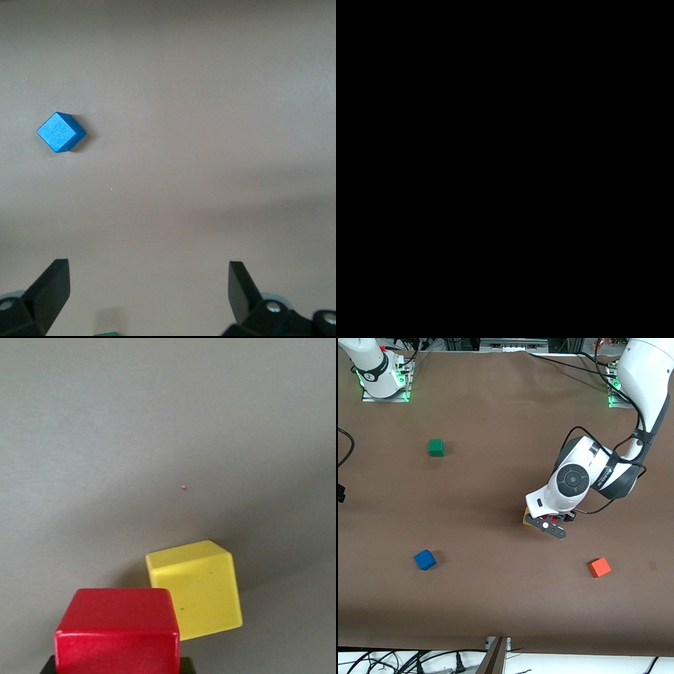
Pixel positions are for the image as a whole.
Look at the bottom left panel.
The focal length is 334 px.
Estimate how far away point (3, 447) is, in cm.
22.5
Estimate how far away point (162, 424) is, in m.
0.23
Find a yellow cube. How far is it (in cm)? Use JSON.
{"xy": [195, 590], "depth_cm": 21.1}
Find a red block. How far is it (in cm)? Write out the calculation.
Position in the image: (114, 660)
Edge pixels: (55, 662), (179, 660)
Size in the image = √((179 − 55)² + (662 − 660)²) = 124 px
Physical size ≈ 5.1 cm
Depth = focal length × physical size ÷ size in the image = 334 × 5.1 ÷ 124 = 13.7 cm
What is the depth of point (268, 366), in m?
0.23
